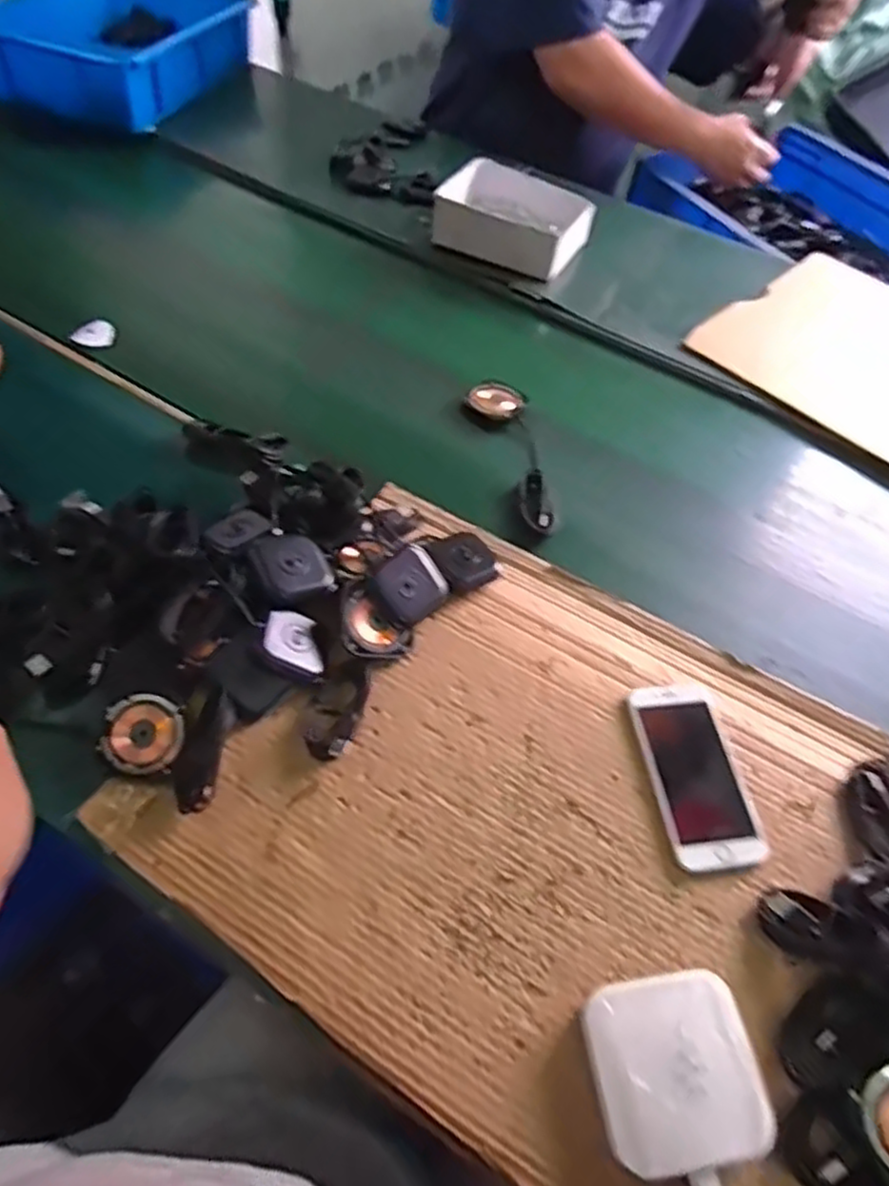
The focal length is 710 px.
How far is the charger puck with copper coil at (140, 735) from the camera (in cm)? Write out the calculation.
Edge pixels: (99, 735), (185, 735)
Real span across the view ~ 5.9 cm
Span in the image = 185 - 99 = 86 px
Distance = focal length * real span / span in the image = 710 * 5.9 / 86 = 48.7 cm
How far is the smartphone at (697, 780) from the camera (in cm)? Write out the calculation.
Edge pixels: (664, 686), (726, 873)
Real span across the view ~ 14.3 cm
Span in the image = sqrt((726 - 664)**2 + (873 - 686)**2) = 197 px
Distance = focal length * real span / span in the image = 710 * 14.3 / 197 = 51.5 cm
